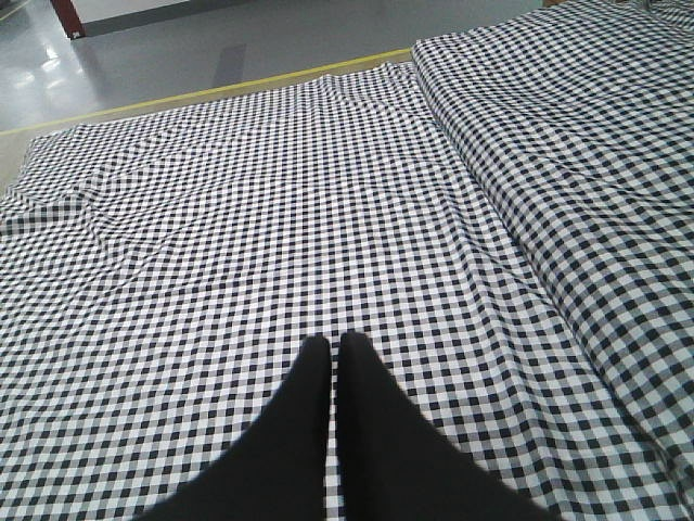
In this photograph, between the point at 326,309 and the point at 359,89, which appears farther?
the point at 359,89

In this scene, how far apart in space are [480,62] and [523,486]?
885mm

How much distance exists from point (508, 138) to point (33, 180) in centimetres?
106.3

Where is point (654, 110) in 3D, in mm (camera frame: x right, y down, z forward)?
(478, -190, 810)

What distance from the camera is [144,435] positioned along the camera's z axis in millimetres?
631

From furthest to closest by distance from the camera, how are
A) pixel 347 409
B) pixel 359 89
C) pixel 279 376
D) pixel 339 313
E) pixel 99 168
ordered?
pixel 359 89, pixel 99 168, pixel 339 313, pixel 279 376, pixel 347 409

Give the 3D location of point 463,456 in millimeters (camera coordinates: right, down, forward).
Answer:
(18, 30, 74)

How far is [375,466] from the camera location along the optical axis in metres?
0.070

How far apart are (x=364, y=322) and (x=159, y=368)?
276 mm

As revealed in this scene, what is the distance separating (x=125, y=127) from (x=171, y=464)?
1.046 metres

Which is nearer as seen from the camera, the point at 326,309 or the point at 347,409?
the point at 347,409

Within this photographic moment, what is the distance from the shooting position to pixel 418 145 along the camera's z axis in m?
1.046

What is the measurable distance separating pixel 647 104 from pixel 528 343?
462 mm

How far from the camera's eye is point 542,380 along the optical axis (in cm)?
58.4

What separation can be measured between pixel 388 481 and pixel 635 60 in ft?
3.545

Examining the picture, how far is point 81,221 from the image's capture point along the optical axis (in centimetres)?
105.3

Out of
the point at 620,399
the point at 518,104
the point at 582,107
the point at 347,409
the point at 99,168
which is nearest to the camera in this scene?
the point at 347,409

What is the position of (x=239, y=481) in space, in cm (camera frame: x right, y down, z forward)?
(-1.2, 3.0, 6.6)

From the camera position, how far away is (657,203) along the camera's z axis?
65.8 cm

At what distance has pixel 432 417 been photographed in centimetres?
57.3

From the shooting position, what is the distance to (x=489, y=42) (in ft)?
3.917

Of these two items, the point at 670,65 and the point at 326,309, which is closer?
the point at 326,309

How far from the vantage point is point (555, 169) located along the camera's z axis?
758mm
